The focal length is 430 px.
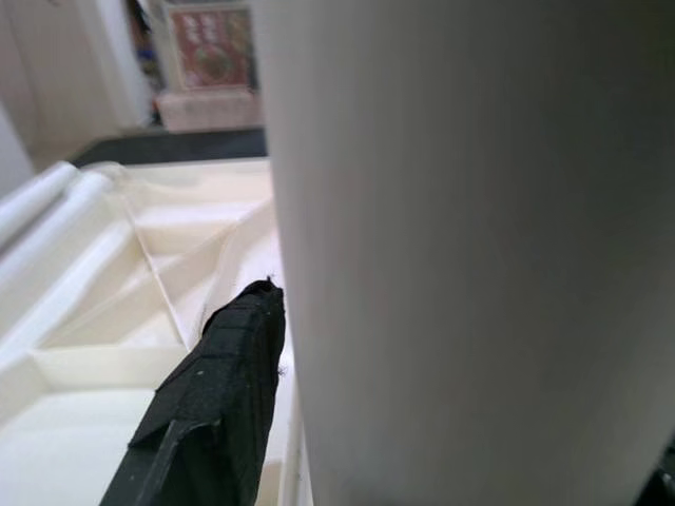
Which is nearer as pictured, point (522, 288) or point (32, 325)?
point (522, 288)

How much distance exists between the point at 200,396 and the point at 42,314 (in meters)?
0.309

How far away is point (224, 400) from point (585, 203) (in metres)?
0.054

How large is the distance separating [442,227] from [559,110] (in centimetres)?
1.7

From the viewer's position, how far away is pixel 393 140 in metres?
0.047

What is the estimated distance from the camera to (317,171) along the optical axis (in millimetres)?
54

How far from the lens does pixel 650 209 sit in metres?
0.046

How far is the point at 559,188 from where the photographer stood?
4.5 cm

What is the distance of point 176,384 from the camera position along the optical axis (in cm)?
6.5

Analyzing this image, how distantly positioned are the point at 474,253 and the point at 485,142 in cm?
1.3

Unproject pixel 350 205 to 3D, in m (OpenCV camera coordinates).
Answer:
(0.002, -0.005, 0.053)

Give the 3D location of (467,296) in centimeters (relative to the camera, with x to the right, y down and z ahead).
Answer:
(1.6, 0.6, 5.1)

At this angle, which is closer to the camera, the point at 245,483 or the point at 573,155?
the point at 573,155

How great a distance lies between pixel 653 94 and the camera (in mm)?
41

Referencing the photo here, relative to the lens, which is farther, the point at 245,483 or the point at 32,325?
the point at 32,325

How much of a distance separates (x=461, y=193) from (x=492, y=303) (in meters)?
0.014

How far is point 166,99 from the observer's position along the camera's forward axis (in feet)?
3.295

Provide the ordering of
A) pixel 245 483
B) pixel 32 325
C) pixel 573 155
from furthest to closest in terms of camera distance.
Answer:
pixel 32 325 → pixel 245 483 → pixel 573 155

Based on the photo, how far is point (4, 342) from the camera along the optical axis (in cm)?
28.3

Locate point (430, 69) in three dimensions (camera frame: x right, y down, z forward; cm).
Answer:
(1.0, -1.8, 4.3)

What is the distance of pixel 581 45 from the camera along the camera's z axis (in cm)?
4.0

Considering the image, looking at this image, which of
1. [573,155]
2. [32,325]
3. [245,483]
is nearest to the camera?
[573,155]

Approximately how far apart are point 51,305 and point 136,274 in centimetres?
6.3
